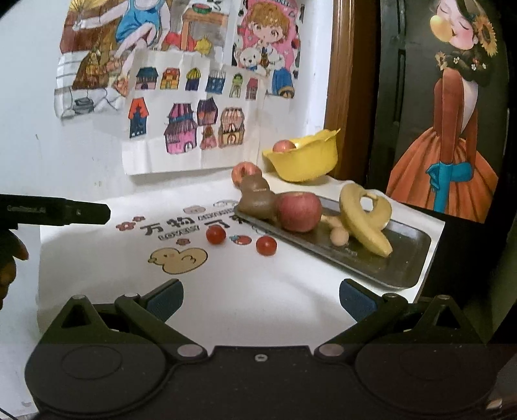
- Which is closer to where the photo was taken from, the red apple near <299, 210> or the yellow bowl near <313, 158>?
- Checking the red apple near <299, 210> against the yellow bowl near <313, 158>, the one with less depth is the red apple.
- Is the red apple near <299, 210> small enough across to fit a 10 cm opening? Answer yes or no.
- yes
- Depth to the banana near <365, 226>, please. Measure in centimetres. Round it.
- In camera coordinates, the banana near <365, 226> has a depth of 31 cm.
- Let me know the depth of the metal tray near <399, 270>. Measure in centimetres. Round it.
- The metal tray near <399, 270> sits 27 cm from the camera.
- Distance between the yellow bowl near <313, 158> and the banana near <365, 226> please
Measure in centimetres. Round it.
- The segment joining the yellow bowl near <313, 158> and the banana near <365, 226> has a length of 28 cm.
